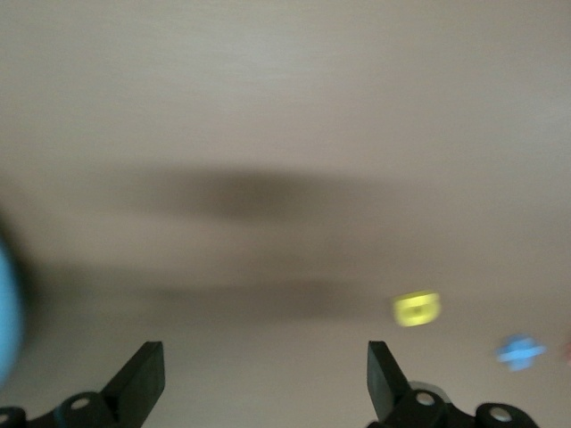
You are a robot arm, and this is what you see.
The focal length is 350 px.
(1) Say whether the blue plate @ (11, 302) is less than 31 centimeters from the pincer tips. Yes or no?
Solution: yes
